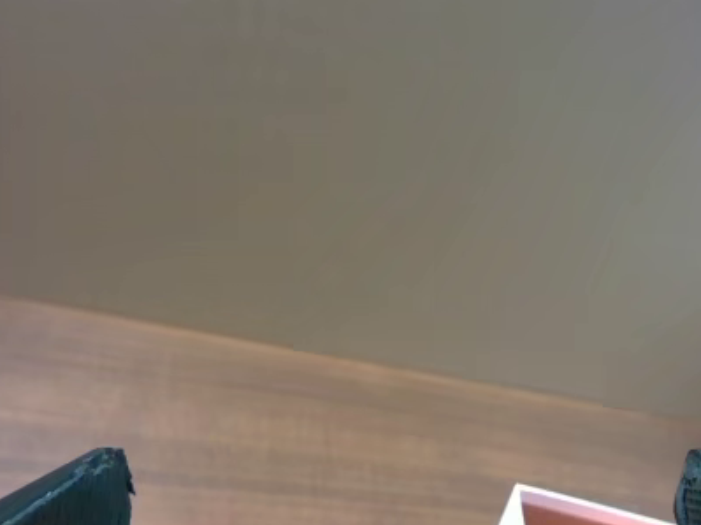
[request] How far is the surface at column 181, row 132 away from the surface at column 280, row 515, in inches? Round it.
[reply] My estimate is 15 inches.
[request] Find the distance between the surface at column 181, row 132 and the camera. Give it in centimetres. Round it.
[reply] The surface at column 181, row 132 sits about 60 centimetres away.
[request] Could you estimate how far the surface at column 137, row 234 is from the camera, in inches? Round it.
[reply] The depth is 25 inches.
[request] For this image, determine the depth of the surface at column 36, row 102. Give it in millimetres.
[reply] It's 586 millimetres away.
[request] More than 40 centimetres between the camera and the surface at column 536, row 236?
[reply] Yes
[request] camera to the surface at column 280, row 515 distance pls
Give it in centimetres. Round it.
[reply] Maybe 43 centimetres.
